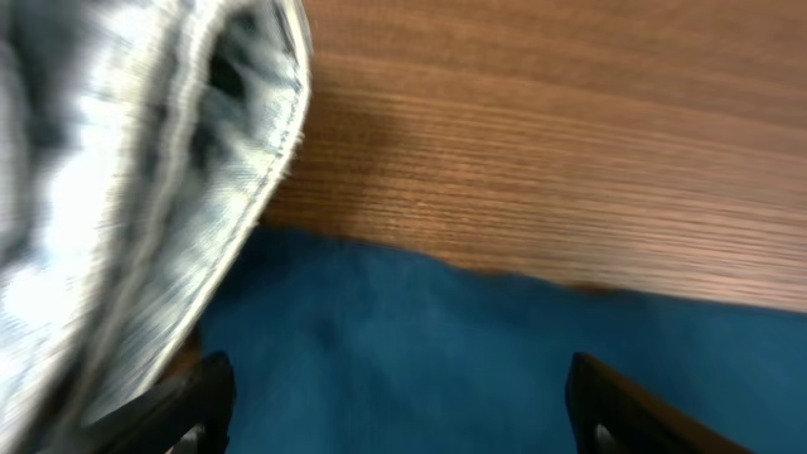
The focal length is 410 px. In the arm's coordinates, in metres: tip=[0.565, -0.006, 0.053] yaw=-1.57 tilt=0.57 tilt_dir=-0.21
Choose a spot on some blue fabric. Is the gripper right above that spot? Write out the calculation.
Blue fabric: pixel (399, 352)
Spot straight below the gripper: (380, 333)
Offset right in the image ≈ 0.007 m
Offset up in the image ≈ -0.007 m
Image right, in the arm's axes = (cos(yaw), sin(yaw)) = (cos(-1.57), sin(-1.57)) = (0.001, -1.000)
Image up, in the arm's axes = (-sin(yaw), cos(yaw)) = (1.000, 0.001)
Move = offset right · image right + offset up · image up = 0.007 · (0.001, -1.000) + (-0.007) · (1.000, 0.001) = (-0.007, -0.007) m
Goal = tip + move = (0.565, -0.006) + (-0.007, -0.007) = (0.558, -0.013) m
Length of the move = √((-0.007)² + (-0.007)²) = 0.010 m
Lined up (within 0.02 m)? 0.010 < 0.02, so yes
